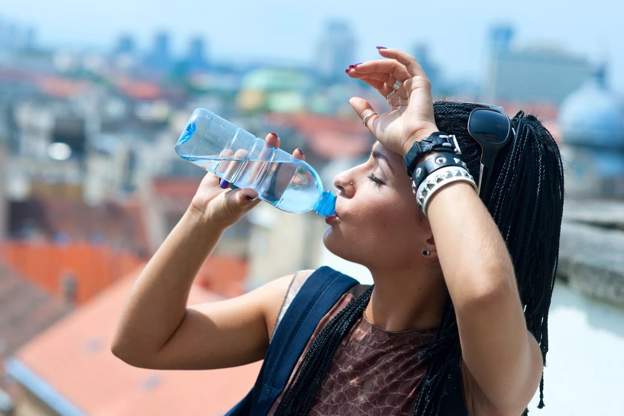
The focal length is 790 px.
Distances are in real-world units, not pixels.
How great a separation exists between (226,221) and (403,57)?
24.5 inches

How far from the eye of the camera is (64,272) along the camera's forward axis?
31.4 meters

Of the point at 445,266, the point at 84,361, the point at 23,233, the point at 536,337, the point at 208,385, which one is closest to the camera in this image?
the point at 445,266

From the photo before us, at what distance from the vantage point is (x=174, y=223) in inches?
1494

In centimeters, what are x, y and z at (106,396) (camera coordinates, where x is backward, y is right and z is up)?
(-1310, -342, -313)

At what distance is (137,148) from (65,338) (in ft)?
142

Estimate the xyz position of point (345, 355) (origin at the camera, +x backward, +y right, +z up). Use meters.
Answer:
(-1.95, 0.08, -0.37)

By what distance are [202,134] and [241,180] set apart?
17cm

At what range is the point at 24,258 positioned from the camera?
3250 centimetres

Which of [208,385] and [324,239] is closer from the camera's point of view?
[324,239]

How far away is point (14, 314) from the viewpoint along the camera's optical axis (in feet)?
79.5

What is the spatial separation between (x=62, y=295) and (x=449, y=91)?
101 feet

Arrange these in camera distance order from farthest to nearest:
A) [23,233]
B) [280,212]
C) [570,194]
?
[23,233] > [280,212] > [570,194]

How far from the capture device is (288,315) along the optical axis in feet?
6.67

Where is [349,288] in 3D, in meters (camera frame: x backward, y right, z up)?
(-2.11, 0.10, -0.22)

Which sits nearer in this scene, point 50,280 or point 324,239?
point 324,239

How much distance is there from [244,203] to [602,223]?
7.24 ft

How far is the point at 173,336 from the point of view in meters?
2.12

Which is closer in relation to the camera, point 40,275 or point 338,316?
point 338,316

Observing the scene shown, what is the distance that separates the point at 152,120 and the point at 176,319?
3083 inches

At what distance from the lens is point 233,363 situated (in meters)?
2.18

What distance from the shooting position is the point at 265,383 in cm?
198

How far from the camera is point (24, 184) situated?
1992 inches
